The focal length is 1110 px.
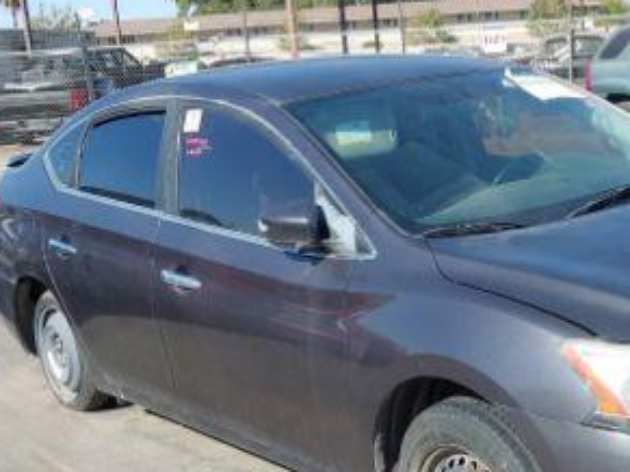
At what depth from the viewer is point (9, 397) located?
20.8ft

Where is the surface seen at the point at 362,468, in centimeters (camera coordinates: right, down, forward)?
(16, 77, 366)

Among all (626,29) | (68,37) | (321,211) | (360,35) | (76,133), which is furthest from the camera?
(360,35)

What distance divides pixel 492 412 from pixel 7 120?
846 inches

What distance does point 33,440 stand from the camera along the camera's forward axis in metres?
5.56

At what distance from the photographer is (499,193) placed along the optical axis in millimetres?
3853

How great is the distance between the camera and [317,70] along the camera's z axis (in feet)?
15.4

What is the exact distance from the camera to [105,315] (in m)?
5.08

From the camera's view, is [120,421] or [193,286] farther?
[120,421]

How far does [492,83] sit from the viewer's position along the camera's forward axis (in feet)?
14.9

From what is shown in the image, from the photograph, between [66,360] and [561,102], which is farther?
[66,360]

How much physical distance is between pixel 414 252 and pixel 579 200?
73 centimetres

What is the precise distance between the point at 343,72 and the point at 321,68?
172 mm

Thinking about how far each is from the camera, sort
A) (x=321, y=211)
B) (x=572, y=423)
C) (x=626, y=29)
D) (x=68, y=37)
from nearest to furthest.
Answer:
(x=572, y=423) → (x=321, y=211) → (x=626, y=29) → (x=68, y=37)

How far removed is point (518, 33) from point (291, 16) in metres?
20.2

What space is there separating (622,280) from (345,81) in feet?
5.74

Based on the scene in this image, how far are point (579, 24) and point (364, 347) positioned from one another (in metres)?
28.4

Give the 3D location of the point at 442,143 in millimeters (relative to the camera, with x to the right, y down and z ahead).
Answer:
(468, -336, 4071)

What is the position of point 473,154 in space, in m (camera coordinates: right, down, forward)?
(0.58, -0.30, 4.06)

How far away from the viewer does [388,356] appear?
339cm

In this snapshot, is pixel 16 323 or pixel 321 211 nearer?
pixel 321 211

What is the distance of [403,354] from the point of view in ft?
10.9

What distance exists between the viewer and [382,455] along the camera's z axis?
358cm
